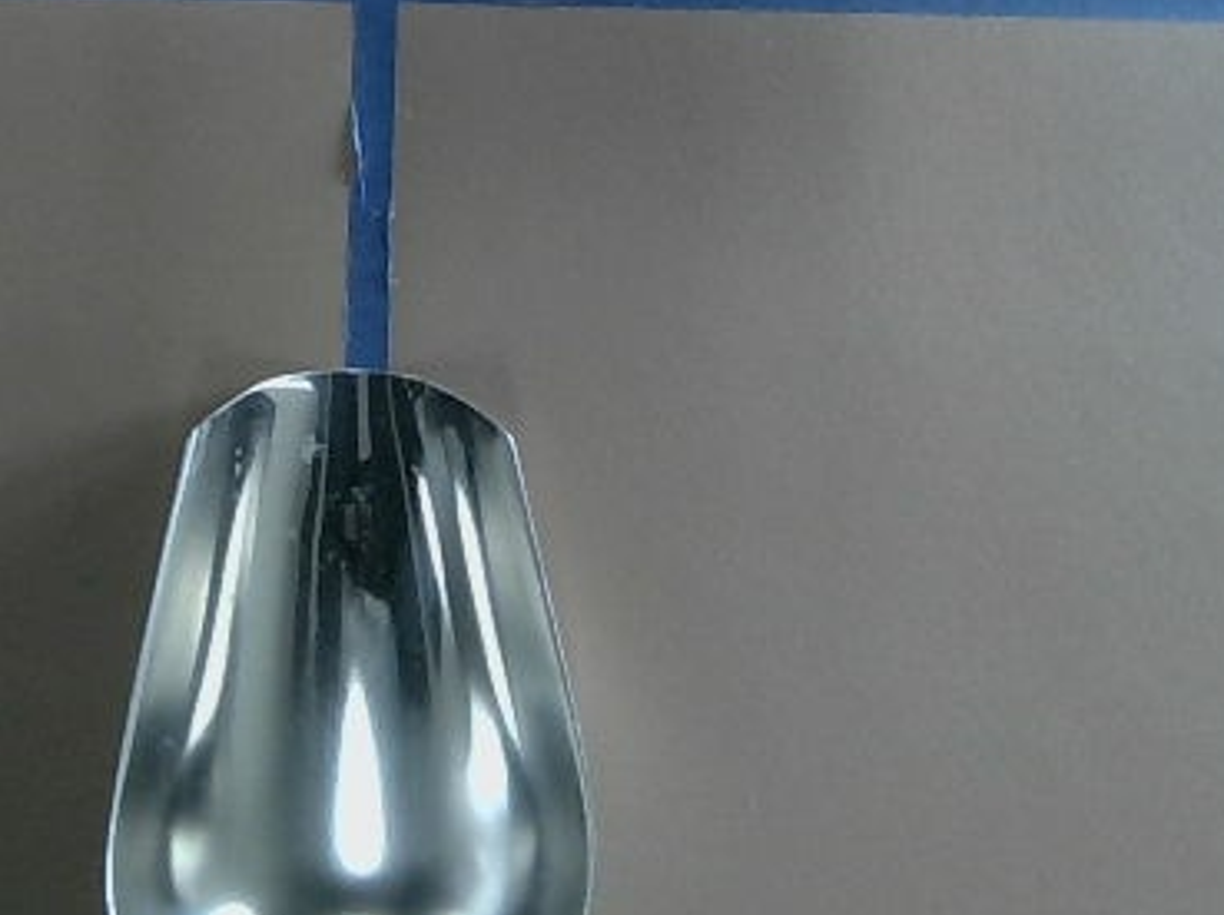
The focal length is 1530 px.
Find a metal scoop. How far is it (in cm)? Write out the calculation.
Location: (349, 823)
Edges: (127, 722), (575, 722)
Size in the image = 575 - 127 = 448 px
Physical size ≈ 9.3 cm
Depth = focal length · physical size / size in the image = 1530 · 9.3 / 448 = 31.8 cm
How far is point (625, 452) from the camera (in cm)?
34.8
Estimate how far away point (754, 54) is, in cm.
35.1
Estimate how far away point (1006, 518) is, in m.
0.349
